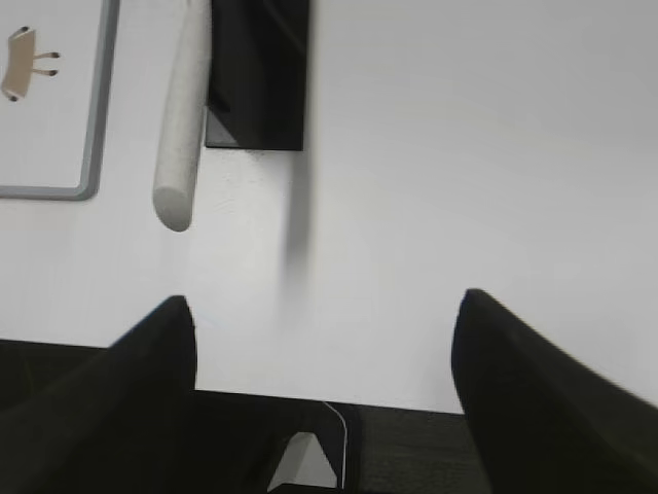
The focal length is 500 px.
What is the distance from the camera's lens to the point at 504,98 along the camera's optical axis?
1.297 ft

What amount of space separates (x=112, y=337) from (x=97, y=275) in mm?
50

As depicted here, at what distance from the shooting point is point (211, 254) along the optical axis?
398 mm

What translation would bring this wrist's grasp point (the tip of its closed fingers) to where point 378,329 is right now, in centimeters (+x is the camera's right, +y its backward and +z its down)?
(3.7, -25.8, 5.1)

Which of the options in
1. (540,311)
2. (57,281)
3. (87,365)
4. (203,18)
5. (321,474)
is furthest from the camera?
(321,474)

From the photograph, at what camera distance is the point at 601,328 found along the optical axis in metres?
0.36

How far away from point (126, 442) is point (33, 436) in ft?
0.06

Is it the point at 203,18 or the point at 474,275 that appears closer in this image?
the point at 203,18

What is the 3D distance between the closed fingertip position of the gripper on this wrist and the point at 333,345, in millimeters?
266

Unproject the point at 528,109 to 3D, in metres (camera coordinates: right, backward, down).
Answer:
(0.153, -0.392, -0.092)

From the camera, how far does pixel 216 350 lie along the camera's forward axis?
38.7 centimetres

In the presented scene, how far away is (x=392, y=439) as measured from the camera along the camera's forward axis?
103.0 centimetres

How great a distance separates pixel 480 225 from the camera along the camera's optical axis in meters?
0.38

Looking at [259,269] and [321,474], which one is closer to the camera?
[259,269]

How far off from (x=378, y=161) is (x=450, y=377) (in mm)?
171

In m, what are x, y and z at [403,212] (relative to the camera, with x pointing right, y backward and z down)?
(0.056, -0.389, -0.012)

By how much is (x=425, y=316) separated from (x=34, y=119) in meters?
0.35

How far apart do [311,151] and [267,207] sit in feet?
0.18

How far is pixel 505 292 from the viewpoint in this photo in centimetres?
37.4

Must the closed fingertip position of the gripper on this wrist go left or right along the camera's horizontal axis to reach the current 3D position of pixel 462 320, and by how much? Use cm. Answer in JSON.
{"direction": "right", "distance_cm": 3.1}

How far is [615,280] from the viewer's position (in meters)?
0.37

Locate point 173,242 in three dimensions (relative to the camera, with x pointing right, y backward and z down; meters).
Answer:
(-0.125, -0.401, 0.011)

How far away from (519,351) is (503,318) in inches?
0.51

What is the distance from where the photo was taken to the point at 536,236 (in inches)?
14.88

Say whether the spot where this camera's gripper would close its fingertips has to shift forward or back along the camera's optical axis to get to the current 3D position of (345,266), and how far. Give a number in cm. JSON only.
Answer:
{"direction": "forward", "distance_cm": 26.6}

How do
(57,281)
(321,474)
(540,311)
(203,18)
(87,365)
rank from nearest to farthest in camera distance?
(87,365) < (203,18) < (540,311) < (57,281) < (321,474)
